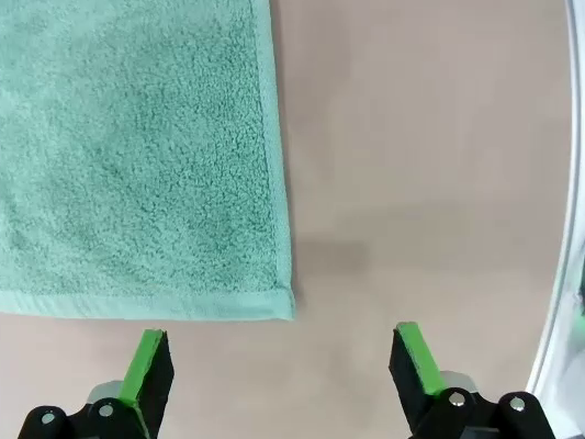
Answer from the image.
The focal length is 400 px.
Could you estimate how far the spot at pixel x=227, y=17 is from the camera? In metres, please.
0.16 m

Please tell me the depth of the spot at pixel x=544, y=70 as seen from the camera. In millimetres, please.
158 mm

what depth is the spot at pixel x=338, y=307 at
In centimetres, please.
21 cm

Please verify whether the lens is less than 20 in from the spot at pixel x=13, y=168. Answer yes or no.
yes

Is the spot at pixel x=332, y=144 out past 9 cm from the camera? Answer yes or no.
yes

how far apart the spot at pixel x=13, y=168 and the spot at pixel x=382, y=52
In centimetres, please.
21 cm

